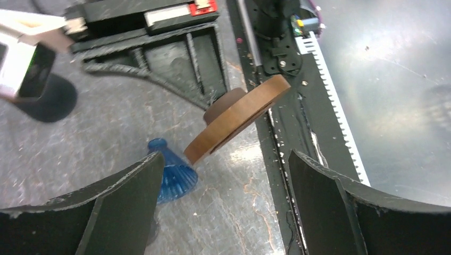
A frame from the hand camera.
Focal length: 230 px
Along the gripper's forward direction, how far do the fingertips have left to the blue ribbed plastic cone at pixel 169,175? Tell me briefly.
98 millimeters from the fingertips.

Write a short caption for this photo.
Gripper above a cluttered grey work surface

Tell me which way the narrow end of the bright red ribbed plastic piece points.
It's blue, not red; narrow end points up.

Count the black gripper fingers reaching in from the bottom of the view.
There are two black gripper fingers.

How far left/right must the TCP travel to sit in line with the blue ribbed plastic cone at pixel 169,175? Reply in plain English.
Roughly 95 millimeters left for the blue ribbed plastic cone at pixel 169,175.

